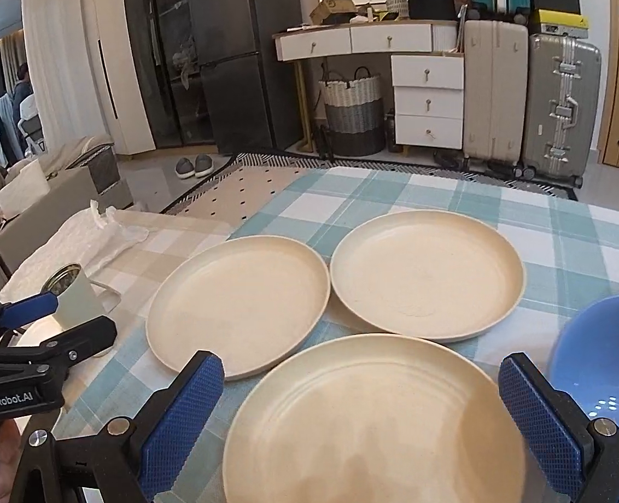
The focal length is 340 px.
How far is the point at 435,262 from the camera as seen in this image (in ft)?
1.235

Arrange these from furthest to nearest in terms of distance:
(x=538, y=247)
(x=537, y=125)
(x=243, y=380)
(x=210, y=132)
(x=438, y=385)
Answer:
1. (x=210, y=132)
2. (x=537, y=125)
3. (x=538, y=247)
4. (x=243, y=380)
5. (x=438, y=385)

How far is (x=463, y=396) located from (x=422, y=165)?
1.729m

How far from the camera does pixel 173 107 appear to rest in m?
2.529

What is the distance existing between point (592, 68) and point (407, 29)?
95.1 centimetres

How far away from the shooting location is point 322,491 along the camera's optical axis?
194mm

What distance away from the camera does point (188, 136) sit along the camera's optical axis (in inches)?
104.65

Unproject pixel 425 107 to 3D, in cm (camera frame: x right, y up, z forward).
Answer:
(59.3, 77.9, 160.2)

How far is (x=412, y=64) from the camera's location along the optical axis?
1479 mm

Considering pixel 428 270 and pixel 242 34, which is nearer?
pixel 428 270

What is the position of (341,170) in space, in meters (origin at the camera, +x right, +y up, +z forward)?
(0.058, 0.153, 0.625)

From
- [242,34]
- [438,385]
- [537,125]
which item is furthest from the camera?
[242,34]

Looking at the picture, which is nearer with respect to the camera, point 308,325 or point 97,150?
point 308,325

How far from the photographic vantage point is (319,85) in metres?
2.035

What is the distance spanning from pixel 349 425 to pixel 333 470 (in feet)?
0.128

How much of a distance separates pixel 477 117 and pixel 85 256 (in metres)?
1.746

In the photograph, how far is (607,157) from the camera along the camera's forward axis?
1535 mm

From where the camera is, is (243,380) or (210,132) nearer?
(243,380)

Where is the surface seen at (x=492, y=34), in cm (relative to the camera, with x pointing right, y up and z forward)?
(81.8, 105.6, 117.1)

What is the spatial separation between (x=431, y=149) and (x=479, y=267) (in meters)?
1.723

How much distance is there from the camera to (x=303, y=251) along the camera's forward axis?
0.402 meters

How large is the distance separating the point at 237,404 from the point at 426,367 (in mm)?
170

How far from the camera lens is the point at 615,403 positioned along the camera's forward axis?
0.162 metres
